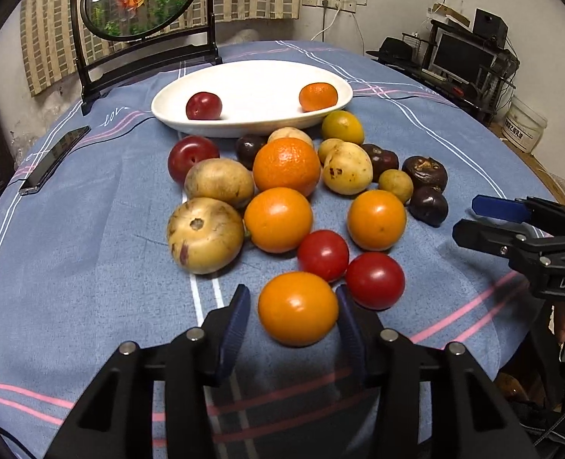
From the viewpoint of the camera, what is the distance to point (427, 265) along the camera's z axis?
13.4 cm

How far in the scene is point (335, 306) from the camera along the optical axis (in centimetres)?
9.9

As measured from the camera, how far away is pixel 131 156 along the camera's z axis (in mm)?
208

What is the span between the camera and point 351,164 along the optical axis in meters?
0.154

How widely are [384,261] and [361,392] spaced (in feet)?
0.219

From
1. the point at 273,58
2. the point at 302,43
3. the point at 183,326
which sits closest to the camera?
the point at 183,326

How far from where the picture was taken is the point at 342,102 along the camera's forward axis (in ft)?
0.720

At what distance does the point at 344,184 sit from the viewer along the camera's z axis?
16.1cm

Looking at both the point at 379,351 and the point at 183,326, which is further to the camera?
the point at 183,326

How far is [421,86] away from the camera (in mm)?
398

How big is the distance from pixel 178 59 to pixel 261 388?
0.651m

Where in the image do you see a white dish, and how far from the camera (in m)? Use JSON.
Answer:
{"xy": [253, 128], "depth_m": 0.191}

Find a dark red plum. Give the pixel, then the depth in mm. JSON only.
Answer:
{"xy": [204, 106], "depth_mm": 206}

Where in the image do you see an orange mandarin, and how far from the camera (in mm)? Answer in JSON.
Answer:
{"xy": [318, 96], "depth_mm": 226}

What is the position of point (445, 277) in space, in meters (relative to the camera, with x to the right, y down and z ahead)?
(0.108, 0.032, 0.127)

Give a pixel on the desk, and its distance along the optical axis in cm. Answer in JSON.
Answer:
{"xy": [99, 254], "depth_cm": 13.5}

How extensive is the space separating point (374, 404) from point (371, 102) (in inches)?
14.08

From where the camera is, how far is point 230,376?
0.093 m

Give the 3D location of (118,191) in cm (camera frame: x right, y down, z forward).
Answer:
(-15.1, -3.4, 17.6)

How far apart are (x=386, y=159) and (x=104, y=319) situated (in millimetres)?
238

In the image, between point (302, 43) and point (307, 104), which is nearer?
point (307, 104)
